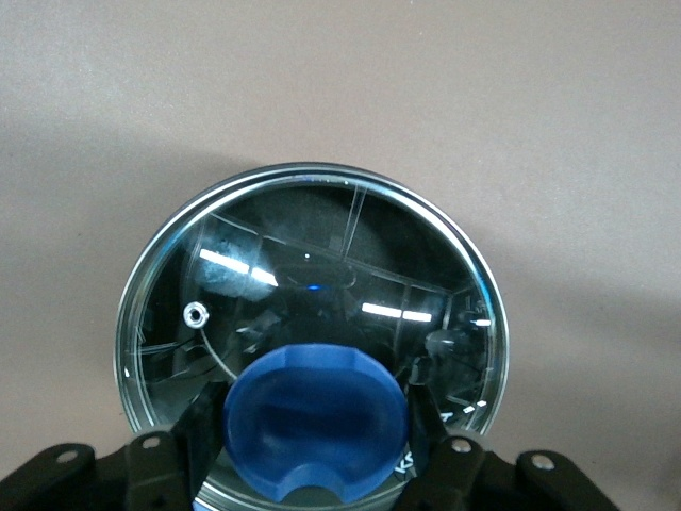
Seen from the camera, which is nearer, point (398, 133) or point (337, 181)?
point (337, 181)

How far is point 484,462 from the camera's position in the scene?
0.11m

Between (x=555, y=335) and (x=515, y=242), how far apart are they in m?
0.07

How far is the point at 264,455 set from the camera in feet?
0.45

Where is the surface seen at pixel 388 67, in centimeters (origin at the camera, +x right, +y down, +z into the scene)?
(2.6, -11.2, 23.8)

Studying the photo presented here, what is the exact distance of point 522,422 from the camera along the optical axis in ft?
0.94

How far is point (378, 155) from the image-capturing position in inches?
9.73

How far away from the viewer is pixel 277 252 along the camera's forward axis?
198mm

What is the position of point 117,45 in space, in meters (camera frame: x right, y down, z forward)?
(-0.126, -0.120, 0.228)

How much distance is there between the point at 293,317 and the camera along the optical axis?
7.88 inches

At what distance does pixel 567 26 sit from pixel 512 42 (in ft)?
0.11

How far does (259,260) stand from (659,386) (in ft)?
0.95

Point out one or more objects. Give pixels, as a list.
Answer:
- glossy glass lid (320, 277)

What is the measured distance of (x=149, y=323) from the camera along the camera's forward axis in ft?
0.59

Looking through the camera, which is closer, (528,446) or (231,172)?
(231,172)

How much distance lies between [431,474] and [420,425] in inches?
1.34

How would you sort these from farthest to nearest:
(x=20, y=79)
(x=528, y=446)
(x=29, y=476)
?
(x=528, y=446)
(x=20, y=79)
(x=29, y=476)

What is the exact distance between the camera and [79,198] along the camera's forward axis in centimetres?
24.2
